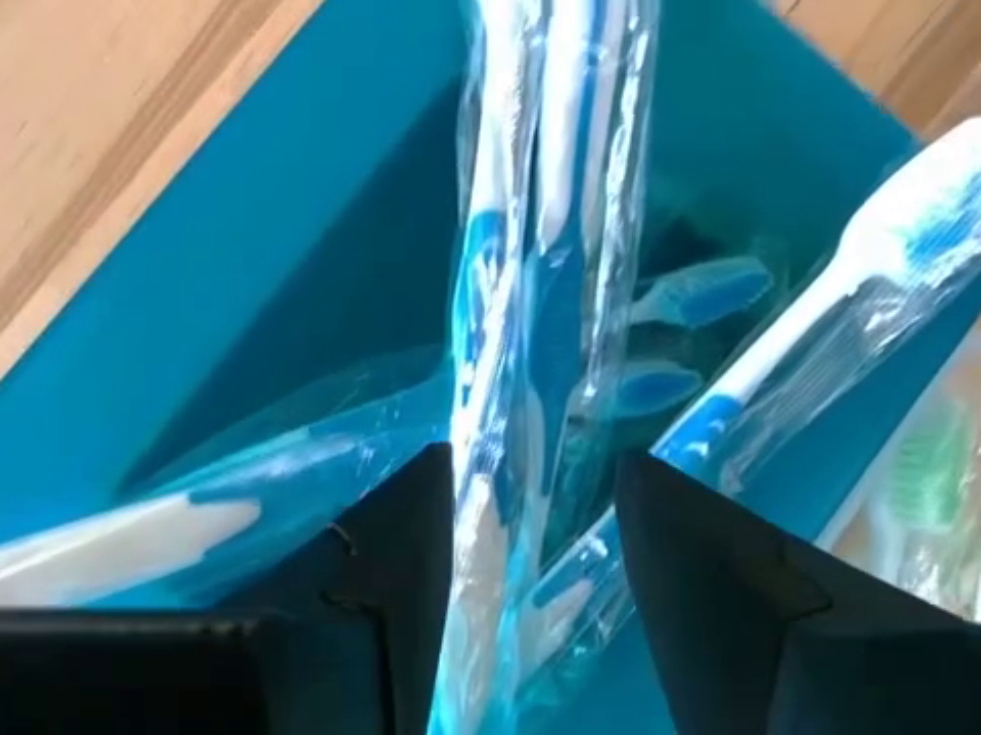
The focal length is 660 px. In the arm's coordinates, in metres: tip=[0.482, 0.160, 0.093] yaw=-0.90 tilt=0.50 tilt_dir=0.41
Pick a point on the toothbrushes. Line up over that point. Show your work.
Toothbrushes: pixel (900, 225)
Where the gripper would land: (521, 485)
Error right in the picture ≈ 0.066 m
Error up in the picture ≈ 0.046 m
Picture right, in the arm's axes = (cos(yaw), sin(yaw)) = (cos(-0.90), sin(-0.90)) = (0.622, -0.783)
Picture up, in the arm's axes = (-sin(yaw), cos(yaw)) = (0.783, 0.622)
Move = error right × picture right + error up × picture up = 0.066 × (0.622, -0.783) + 0.046 × (0.783, 0.622) = (0.077, -0.023) m
New position = tip + move = (0.482, 0.160) + (0.077, -0.023) = (0.559, 0.137) m
Length of the move = √(0.077² + (-0.023)²) = 0.080 m
Lined up before the move (within 0.02 m)? 0.080 ≥ 0.02, so no
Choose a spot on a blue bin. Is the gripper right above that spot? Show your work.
Blue bin: pixel (246, 266)
Where the gripper would land: (521, 485)
Error right in the picture ≈ -0.056 m
Error up in the picture ≈ 0.047 m
Picture right, in the arm's axes = (cos(yaw), sin(yaw)) = (cos(-0.90), sin(-0.90)) = (0.622, -0.783)
Picture up, in the arm's axes = (-sin(yaw), cos(yaw)) = (0.783, 0.622)
Move = error right × picture right + error up × picture up = -0.056 × (0.622, -0.783) + 0.047 × (0.783, 0.622) = (0.002, 0.073) m
New position = tip + move = (0.482, 0.160) + (0.002, 0.073) = (0.484, 0.233) m
Length of the move = √(0.002² + 0.073²) = 0.073 m
Lined up (within 0.02 m)? 0.073 ≥ 0.02, so no
